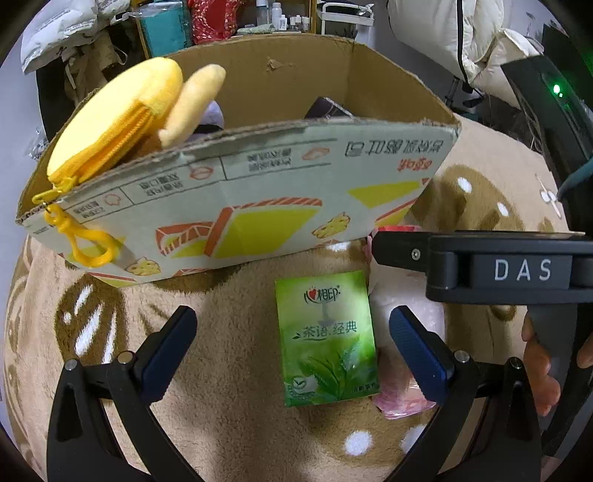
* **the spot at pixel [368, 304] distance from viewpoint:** 124 mm
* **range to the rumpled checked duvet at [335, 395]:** Rumpled checked duvet not found
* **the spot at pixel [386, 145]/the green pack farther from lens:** The green pack
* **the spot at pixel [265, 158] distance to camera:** 78 mm
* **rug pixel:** [230, 389]
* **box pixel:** [237, 208]
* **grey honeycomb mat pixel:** No grey honeycomb mat in this image
